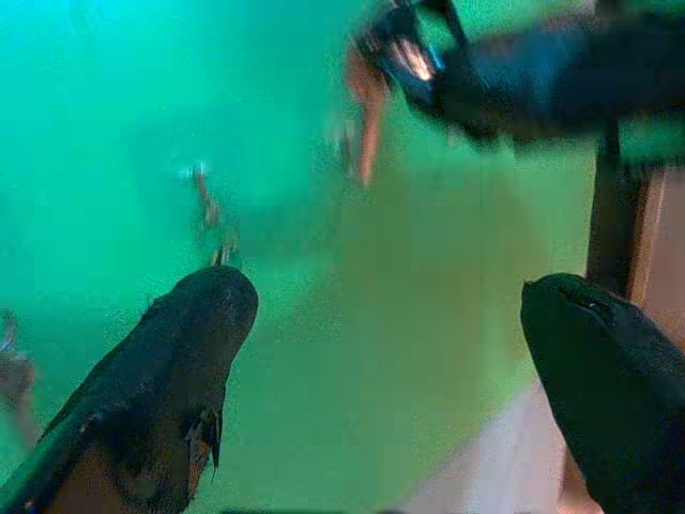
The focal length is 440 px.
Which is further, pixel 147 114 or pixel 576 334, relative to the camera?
pixel 147 114

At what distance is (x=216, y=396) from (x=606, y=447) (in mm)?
68

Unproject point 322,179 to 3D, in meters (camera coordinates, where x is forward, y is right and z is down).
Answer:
(0.239, -0.013, -0.042)

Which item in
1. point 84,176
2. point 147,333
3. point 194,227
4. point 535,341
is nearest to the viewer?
point 147,333

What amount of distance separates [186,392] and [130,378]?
10 mm

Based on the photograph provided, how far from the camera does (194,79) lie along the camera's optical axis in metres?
0.187

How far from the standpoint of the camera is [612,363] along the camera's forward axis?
0.070 meters

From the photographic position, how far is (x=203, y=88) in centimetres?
19.0

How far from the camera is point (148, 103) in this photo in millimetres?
178

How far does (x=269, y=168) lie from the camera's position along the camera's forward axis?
217 millimetres

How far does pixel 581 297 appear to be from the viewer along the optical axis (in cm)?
8.3

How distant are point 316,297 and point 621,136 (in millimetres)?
180

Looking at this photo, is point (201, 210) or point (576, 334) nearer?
point (576, 334)

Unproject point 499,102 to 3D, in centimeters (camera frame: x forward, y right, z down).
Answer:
(9.8, 3.5, -3.5)

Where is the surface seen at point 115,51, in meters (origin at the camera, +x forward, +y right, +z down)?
(0.168, -0.090, -0.079)

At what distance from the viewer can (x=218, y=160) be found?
0.657 ft

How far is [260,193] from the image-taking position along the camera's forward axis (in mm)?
217

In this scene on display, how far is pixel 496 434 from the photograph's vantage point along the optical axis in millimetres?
450

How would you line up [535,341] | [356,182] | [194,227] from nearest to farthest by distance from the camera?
[535,341]
[194,227]
[356,182]

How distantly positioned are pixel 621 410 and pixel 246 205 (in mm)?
180

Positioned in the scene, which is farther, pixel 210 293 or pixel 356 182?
pixel 356 182

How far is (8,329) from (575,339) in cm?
19.3

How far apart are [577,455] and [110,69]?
0.194 m
